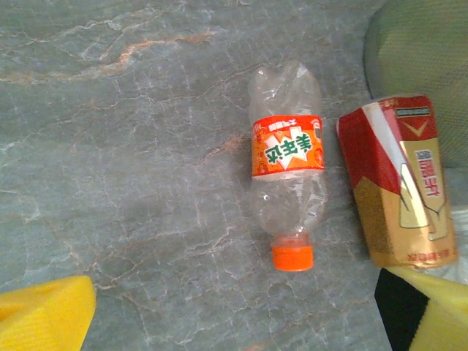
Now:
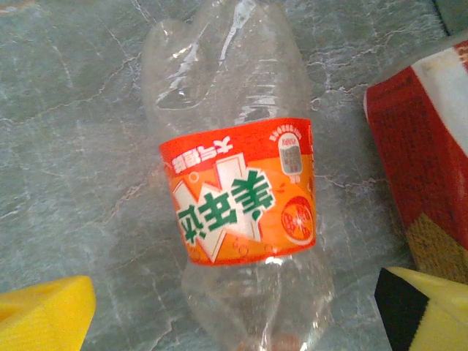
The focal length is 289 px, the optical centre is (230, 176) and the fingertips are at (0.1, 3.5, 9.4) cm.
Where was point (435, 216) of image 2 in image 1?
[368, 175]
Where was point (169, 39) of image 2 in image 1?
[268, 77]
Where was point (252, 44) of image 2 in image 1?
[303, 85]
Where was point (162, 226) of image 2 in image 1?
[230, 173]
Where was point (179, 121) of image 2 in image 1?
[272, 110]
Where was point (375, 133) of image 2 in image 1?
[342, 139]
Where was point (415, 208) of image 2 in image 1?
[359, 174]
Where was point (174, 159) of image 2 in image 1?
[270, 125]
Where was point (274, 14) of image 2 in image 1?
[311, 75]
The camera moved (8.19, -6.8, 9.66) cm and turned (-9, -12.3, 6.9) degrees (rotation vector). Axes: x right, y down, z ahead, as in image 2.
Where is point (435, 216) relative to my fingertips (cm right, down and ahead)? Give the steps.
In image 1: (368, 175)
Lens distortion: small
Corrected for the turn = (368, 175) rotated by (9, 12.3, -6.9) degrees = (454, 102)
Disparity in y = 102 - 216 = -114 px
Pixels from centre = 102 - 176 = -74 px
Depth = (focal length * move down - pixels from centre * move ahead) / disparity = (289 * (-6.8) - (-74) * 9.66) / (-114) = (-1965.2 - (-714.84)) / (-114) = -1250.36 / (-114) = 11.0 cm
Right of the camera = (x - centre x) * depth / focal length = (435 - 230) * 11.0 / 289 = 7.8 cm
Down from the camera = (y - centre y) * depth / focal length = (216 - 176) * 11.0 / 289 = 1.5 cm
Offset = (right, down, depth) - fingertips = (7.8, 1.5, 11.0) - (0.1, 3.5, 9.4) = (7.7, -2.0, 1.6) cm
Would closing now pinch that exact spot? no
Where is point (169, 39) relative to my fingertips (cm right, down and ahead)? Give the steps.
In image 1: (268, 77)
Lens distortion: small
Corrected for the turn = (268, 77) rotated by (9, 12.3, -6.9) degrees = (322, 8)
Disparity in x = 322 - 169 = 153 px
Pixels from centre = 322 - 230 = 92 px
Depth = (focal length * move right - pixels from centre * move ahead) / disparity = (289 * 8.19 - 92 * 9.66) / 153 = (2366.91 - 888.72) / 153 = 1478.19 / 153 = 9.7 cm
Right of the camera = (x - centre x) * depth / focal length = (169 - 230) * 9.7 / 289 = -2.0 cm
Down from the camera = (y - centre y) * depth / focal length = (39 - 176) * 9.7 / 289 = -4.6 cm
Offset = (right, down, depth) - fingertips = (-2.0, -4.6, 9.7) - (0.1, 3.5, 9.4) = (-2.1, -8.1, 0.3) cm
Would closing now pinch that exact spot? no
